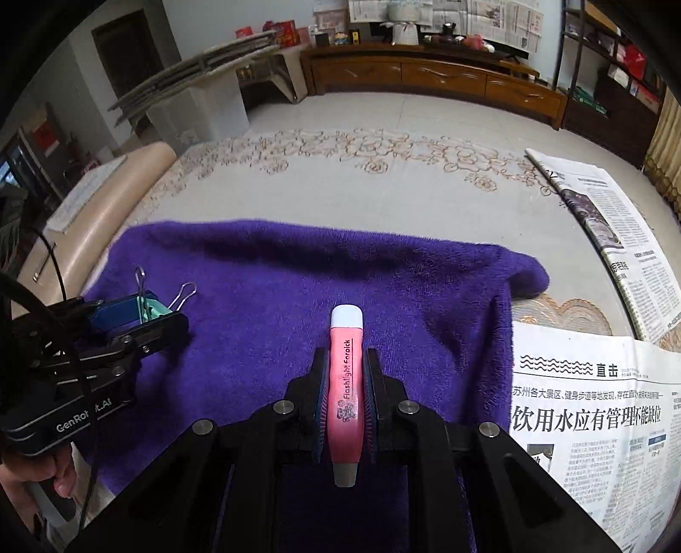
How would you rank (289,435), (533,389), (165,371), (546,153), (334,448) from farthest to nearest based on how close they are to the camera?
(546,153), (165,371), (533,389), (334,448), (289,435)

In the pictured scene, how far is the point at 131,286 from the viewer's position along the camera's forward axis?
19.5cm

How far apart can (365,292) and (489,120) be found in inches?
63.31

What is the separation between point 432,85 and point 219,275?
1.801 metres

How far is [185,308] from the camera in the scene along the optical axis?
0.176 metres

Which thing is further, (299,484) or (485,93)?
(485,93)

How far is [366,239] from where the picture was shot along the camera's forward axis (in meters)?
0.149

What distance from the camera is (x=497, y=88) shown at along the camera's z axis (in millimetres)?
1135

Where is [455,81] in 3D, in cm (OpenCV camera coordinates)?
(71.4, -125.6, 121.9)

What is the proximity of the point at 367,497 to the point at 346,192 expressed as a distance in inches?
9.03

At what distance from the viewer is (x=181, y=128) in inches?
42.65

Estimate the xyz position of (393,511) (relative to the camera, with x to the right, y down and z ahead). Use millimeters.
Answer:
(26, 115, 89)

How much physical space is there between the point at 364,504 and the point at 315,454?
73 mm

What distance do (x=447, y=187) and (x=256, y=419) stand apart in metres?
0.235

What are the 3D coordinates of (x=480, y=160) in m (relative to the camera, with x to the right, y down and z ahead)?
(0.154, -0.131, 0.244)

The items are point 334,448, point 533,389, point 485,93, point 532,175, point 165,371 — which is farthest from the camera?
point 485,93

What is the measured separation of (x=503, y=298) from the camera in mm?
115

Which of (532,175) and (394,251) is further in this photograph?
(532,175)

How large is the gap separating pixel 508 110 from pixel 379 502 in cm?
200.0

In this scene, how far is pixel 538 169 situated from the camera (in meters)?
0.232

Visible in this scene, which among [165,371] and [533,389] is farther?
[165,371]

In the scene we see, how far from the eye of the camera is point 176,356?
6.08 inches

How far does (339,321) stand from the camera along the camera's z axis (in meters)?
0.124
